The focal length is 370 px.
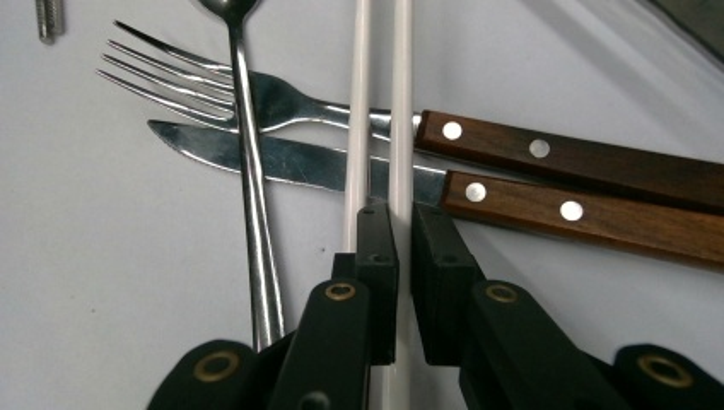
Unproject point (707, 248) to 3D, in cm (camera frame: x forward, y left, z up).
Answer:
(10.2, -9.6, -1.2)

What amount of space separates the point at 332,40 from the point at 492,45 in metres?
0.058

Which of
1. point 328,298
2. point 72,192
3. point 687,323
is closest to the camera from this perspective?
point 328,298

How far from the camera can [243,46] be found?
13.7 cm

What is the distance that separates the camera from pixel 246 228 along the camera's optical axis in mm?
122

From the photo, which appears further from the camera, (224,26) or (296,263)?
(224,26)

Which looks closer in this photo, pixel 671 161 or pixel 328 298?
pixel 328 298

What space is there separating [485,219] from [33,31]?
0.614ft

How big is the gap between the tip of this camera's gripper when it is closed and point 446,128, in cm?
3.6

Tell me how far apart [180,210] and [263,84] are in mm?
53

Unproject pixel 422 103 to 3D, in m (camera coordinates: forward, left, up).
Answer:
(0.127, -0.021, 0.035)

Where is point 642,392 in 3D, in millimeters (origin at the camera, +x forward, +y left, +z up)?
(49, -37, -25)

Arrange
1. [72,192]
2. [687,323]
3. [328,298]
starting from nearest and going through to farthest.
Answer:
[328,298]
[687,323]
[72,192]

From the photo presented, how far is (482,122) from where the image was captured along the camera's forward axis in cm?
11.6

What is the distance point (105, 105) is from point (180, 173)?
0.043 m

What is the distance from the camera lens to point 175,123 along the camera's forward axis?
0.133 meters

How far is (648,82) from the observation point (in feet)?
0.405

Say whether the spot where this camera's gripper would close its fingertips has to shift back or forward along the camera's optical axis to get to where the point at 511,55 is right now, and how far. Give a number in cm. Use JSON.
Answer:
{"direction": "forward", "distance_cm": 1.8}

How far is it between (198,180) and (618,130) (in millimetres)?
141

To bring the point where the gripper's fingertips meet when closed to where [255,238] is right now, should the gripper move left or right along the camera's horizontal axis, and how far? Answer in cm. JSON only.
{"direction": "left", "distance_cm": 4.3}

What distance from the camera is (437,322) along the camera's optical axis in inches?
2.87

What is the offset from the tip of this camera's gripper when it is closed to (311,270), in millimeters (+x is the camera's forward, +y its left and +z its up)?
(5, 25, -14)

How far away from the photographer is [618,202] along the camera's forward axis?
10.7 centimetres

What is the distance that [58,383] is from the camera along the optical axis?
0.115 meters

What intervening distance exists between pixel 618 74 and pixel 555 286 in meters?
0.076

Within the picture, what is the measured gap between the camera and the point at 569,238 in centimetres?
11.0

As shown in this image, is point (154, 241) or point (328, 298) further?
point (154, 241)
